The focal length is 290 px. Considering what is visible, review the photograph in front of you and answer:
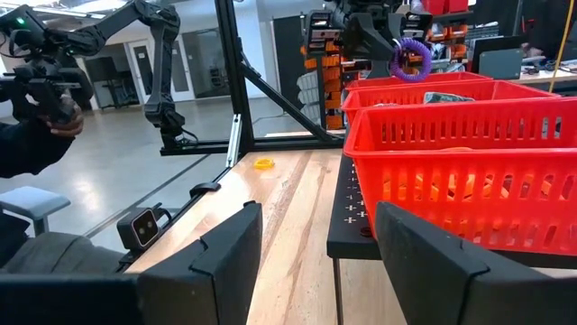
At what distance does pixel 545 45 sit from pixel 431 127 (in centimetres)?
462.5

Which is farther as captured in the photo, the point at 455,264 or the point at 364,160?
the point at 364,160

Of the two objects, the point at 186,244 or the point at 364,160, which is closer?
the point at 364,160

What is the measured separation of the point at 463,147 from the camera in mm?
231

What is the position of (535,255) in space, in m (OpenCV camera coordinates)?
(0.140, 0.052, 0.167)

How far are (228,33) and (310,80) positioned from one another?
2.509 meters

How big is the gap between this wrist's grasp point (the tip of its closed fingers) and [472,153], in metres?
0.095

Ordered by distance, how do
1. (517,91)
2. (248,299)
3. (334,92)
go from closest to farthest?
1. (248,299)
2. (517,91)
3. (334,92)

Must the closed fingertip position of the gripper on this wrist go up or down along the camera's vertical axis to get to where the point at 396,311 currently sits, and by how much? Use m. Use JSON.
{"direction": "down", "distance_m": 0.130}

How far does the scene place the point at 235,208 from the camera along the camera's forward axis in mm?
541

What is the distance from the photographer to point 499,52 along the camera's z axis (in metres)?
1.884

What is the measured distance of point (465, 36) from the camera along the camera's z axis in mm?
2078

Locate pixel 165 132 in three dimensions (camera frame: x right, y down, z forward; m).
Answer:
(-0.403, -0.102, 0.949)

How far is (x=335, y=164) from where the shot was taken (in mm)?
688

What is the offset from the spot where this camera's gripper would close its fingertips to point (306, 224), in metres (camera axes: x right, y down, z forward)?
(0.016, 0.076, 0.354)

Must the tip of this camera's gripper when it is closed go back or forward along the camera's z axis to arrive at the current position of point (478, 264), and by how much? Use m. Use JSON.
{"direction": "back", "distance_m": 0.047}

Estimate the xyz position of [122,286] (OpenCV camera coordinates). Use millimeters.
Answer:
(-21, 15, 36)

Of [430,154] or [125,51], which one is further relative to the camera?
[125,51]

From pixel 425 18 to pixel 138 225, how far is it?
20.04 inches

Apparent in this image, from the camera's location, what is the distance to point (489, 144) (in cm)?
22.7

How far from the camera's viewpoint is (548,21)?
3459 millimetres

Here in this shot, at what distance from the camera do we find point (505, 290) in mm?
50

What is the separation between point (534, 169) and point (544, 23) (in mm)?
4714

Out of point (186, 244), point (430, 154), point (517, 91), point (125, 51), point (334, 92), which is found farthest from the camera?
point (125, 51)

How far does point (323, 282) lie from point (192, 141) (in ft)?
2.530

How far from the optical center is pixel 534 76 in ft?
6.302

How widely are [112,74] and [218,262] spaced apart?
5.390 metres
